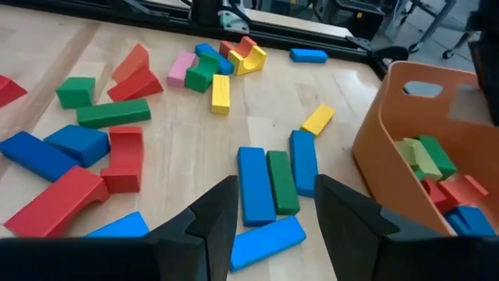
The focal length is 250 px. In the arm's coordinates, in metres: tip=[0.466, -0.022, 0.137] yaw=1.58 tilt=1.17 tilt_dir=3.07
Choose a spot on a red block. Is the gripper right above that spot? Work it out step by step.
Red block: pixel (42, 219)
Going straight down, the gripper lands: below the image
Gap right in the image ≈ -0.141 m
Gap up in the image ≈ 0.023 m
Image right, in the arm's axes = (cos(yaw), sin(yaw)) = (cos(1.58), sin(1.58)) = (-0.009, 1.000)
Image up, in the arm's axes = (-sin(yaw), cos(yaw)) = (-1.000, -0.009)
Move = gap right * image right + gap up * image up = -0.141 * (-0.009, 1.000) + 0.023 * (-1.000, -0.009) = (-0.022, -0.141) m
Target = tip + move = (0.466, -0.022) + (-0.022, -0.141) = (0.444, -0.163) m
Distance to move = sqrt((-0.022)^2 + (-0.141)^2) = 0.143 m
Lined up (within 0.02 m)? 0.143 >= 0.02, so no
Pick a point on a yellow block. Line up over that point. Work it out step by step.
Yellow block: pixel (221, 88)
Going straight down, the gripper lands: below the image
Gap right in the image ≈ -0.034 m
Gap up in the image ≈ 0.236 m
Image right, in the arm's axes = (cos(yaw), sin(yaw)) = (cos(1.58), sin(1.58)) = (-0.009, 1.000)
Image up, in the arm's axes = (-sin(yaw), cos(yaw)) = (-1.000, -0.009)
Move = gap right * image right + gap up * image up = -0.034 * (-0.009, 1.000) + 0.236 * (-1.000, -0.009) = (-0.236, -0.036) m
Target = tip + move = (0.466, -0.022) + (-0.236, -0.036) = (0.230, -0.058) m
Distance to move = sqrt((-0.236)^2 + (-0.036)^2) = 0.239 m
Lined up before the move (within 0.02 m)? 0.239 >= 0.02, so no
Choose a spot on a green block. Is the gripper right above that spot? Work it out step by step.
Green block: pixel (123, 112)
Going straight down, the gripper lands: below the image
Gap right in the image ≈ -0.136 m
Gap up in the image ≈ 0.158 m
Image right, in the arm's axes = (cos(yaw), sin(yaw)) = (cos(1.58), sin(1.58)) = (-0.009, 1.000)
Image up, in the arm's axes = (-sin(yaw), cos(yaw)) = (-1.000, -0.009)
Move = gap right * image right + gap up * image up = -0.136 * (-0.009, 1.000) + 0.158 * (-1.000, -0.009) = (-0.157, -0.137) m
Target = tip + move = (0.466, -0.022) + (-0.157, -0.137) = (0.309, -0.159) m
Distance to move = sqrt((-0.157)^2 + (-0.137)^2) = 0.208 m
Lined up (within 0.02 m)? 0.208 >= 0.02, so no
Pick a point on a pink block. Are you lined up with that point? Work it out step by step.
Pink block: pixel (175, 78)
Going straight down, the gripper lands: below the image
Gap right in the image ≈ -0.096 m
Gap up in the image ≈ 0.240 m
Image right, in the arm's axes = (cos(yaw), sin(yaw)) = (cos(1.58), sin(1.58)) = (-0.009, 1.000)
Image up, in the arm's axes = (-sin(yaw), cos(yaw)) = (-1.000, -0.009)
Move = gap right * image right + gap up * image up = -0.096 * (-0.009, 1.000) + 0.240 * (-1.000, -0.009) = (-0.239, -0.098) m
Target = tip + move = (0.466, -0.022) + (-0.239, -0.098) = (0.227, -0.120) m
Distance to move = sqrt((-0.239)^2 + (-0.098)^2) = 0.258 m
Lined up (within 0.02 m)? 0.258 >= 0.02, so no
